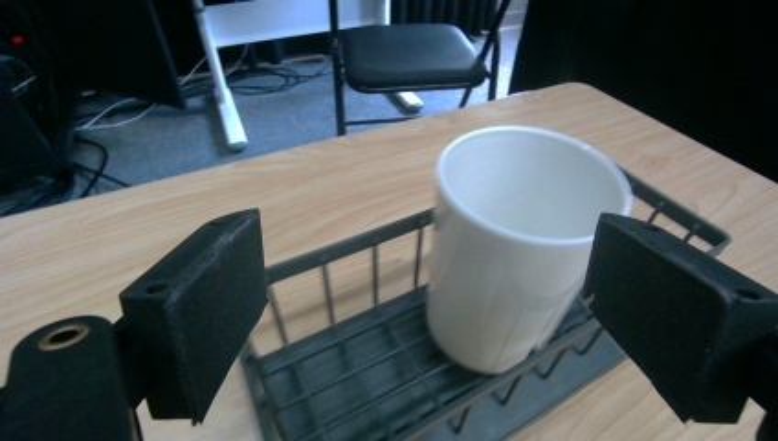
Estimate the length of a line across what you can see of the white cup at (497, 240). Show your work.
Real size ≈ 11.4 cm
Edge pixels: (435, 340), (564, 136)
Apparent size = √((564 − 435)² + (340 − 136)²) = 241 px
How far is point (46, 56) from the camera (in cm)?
140.0
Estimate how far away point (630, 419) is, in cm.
23.1
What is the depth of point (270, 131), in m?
1.585
